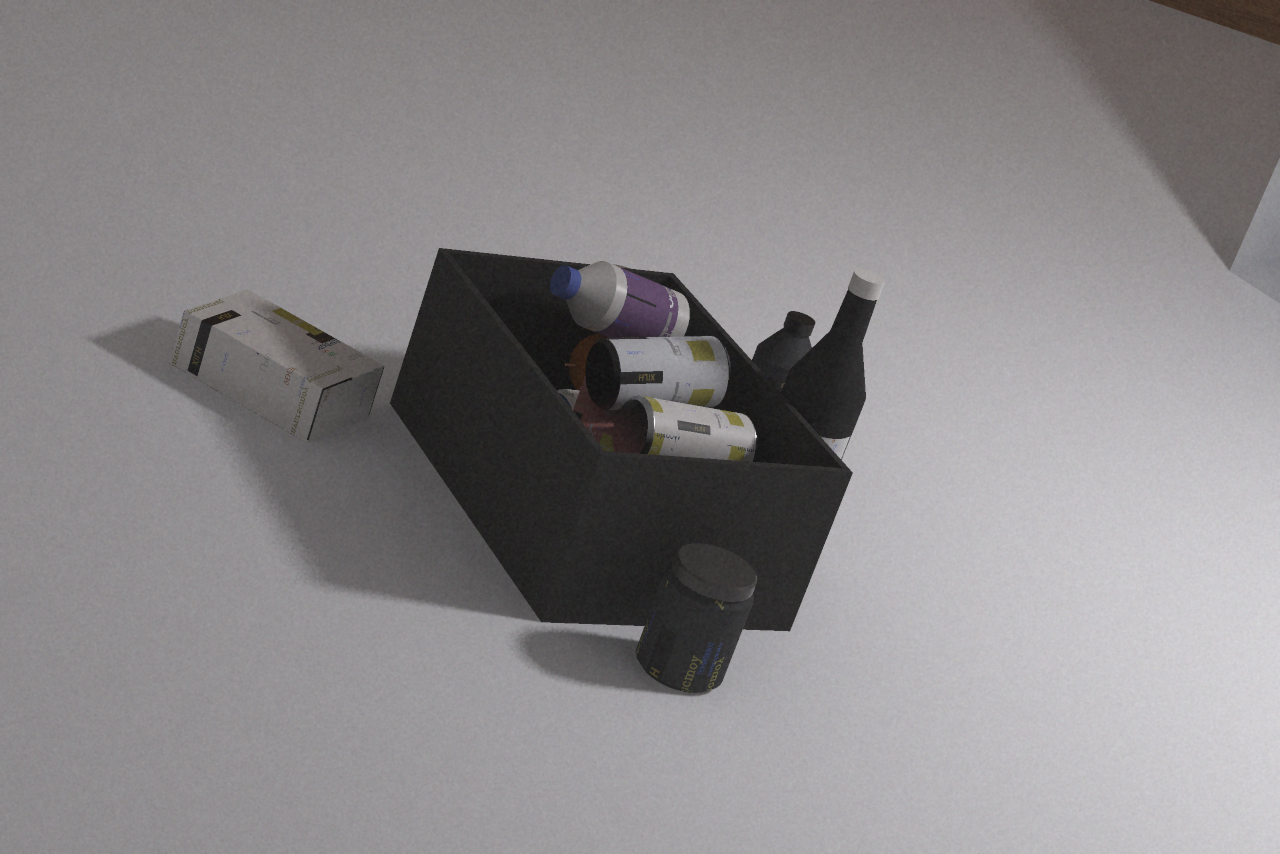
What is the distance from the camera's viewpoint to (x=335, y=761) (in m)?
2.233

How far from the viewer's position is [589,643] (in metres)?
2.522

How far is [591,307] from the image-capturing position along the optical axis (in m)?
2.743

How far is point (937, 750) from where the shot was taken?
255.1 centimetres

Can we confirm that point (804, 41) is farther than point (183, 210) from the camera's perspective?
Yes

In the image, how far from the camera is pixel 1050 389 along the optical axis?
3.406 meters

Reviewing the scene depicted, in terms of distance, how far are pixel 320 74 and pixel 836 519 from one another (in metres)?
1.027

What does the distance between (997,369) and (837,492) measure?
858mm

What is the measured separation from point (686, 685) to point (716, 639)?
50mm

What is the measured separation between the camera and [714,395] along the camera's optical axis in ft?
8.829

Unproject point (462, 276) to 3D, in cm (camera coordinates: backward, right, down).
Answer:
(-270.4, -16.5, -14.0)

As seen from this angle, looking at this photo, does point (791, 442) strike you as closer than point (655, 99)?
Yes

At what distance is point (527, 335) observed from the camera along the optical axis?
2.834 meters

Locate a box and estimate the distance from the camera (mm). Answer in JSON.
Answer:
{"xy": [276, 365], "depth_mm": 2682}

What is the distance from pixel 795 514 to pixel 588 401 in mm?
233

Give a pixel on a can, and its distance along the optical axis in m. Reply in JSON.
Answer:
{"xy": [683, 431], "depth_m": 2.623}

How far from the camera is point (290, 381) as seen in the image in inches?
105.44

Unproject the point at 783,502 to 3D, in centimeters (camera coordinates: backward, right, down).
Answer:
(-257.5, 12.7, 6.7)

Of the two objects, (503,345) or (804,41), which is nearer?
(503,345)
